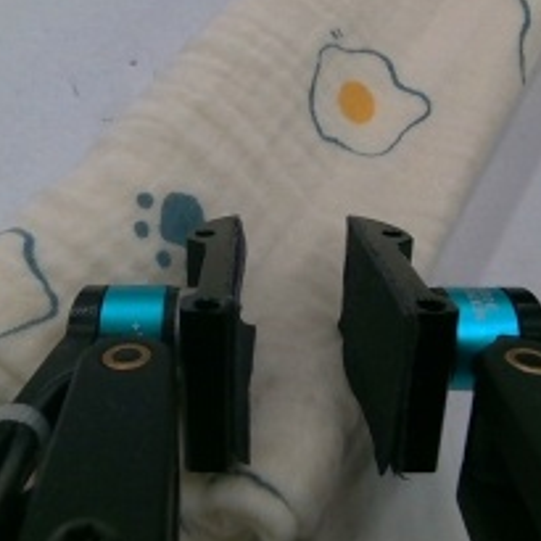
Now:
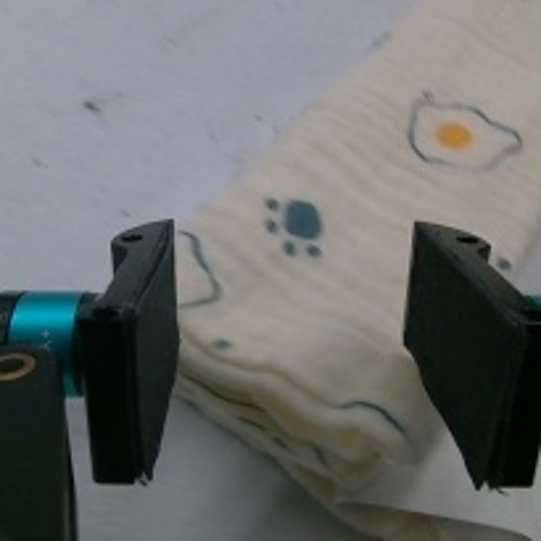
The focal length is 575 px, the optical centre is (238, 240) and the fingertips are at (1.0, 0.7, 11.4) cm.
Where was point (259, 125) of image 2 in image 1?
[135, 71]
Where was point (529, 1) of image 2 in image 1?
out of view
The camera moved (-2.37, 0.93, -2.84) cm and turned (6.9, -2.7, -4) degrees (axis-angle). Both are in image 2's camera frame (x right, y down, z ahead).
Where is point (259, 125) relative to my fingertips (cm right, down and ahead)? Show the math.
In image 1: (135, 71)
Lens distortion: small
Without the rotation = (135, 71) rotated by (-6.9, 2.7, 4) degrees = (174, 139)
Shift in x = 174 − 259 = -85 px
Pixels from centre = 174 − 238 = -64 px
Depth = (focal length × move right − pixels from centre × move ahead) ÷ shift = (575 × (-2.37) − (-64) × (-2.84)) ÷ (-85) = (-1362.75 − 181.76) ÷ (-85) = -1544.51 ÷ (-85) = 18.2 cm
Right of the camera = (x − centre x) × depth ÷ focal length = (259 − 238) × 18.2 ÷ 575 = 0.7 cm
Down from the camera = (y − centre y) × depth ÷ focal length = (125 − 240) × 18.2 ÷ 575 = -3.6 cm
Offset = (right, down, depth) − fingertips = (0.7, -3.6, 18.2) − (1.0, 0.7, 11.4) = (-0.3, -4.3, 6.8) cm
Would closing now pinch that exact spot? no
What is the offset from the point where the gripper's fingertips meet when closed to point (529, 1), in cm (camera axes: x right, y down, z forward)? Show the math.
In image 1: out of view, so can't triangulate
Depth by eye ≈ 20.5 cm
Right of the camera = (x − centre x) × depth ÷ focal length = (529 − 238) × 20.5 ÷ 575 = 10.4 cm
Down from the camera = (y − centre y) × depth ÷ focal length = (1 − 240) × 20.5 ÷ 575 = -8.5 cm
Offset = (right, down, depth) − fingertips = (10.4, -8.5, 20.5) − (1.0, 0.7, 11.4) = (9.4, -9.2, 9.1) cm
Would closing now pinch that exact spot? no
